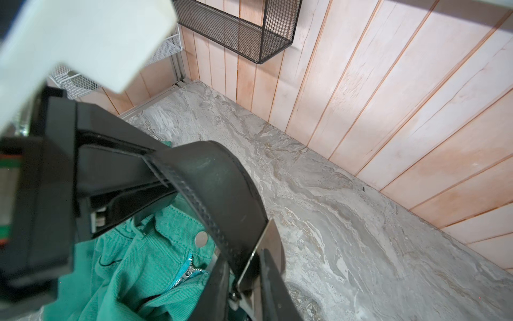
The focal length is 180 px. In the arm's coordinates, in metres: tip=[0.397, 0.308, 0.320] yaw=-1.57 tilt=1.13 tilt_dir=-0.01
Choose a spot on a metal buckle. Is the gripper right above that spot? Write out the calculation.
Metal buckle: pixel (266, 250)
Spot straight below the gripper: (247, 260)
Offset right in the image ≈ 0.010 m
Offset up in the image ≈ 0.002 m
Image right, in the arm's axes = (cos(yaw), sin(yaw)) = (cos(-1.57), sin(-1.57)) = (0.001, -1.000)
Image up, in the arm's axes = (-sin(yaw), cos(yaw)) = (1.000, 0.001)
Move = offset right * image right + offset up * image up = 0.010 * (0.001, -1.000) + 0.002 * (1.000, 0.001) = (0.002, -0.010) m
New position = tip + move = (0.397, 0.308) + (0.002, -0.010) = (0.399, 0.298) m
Distance to move = sqrt(0.002^2 + (-0.010)^2) = 0.010 m
Lined up (within 0.02 m)? 0.010 < 0.02, so yes
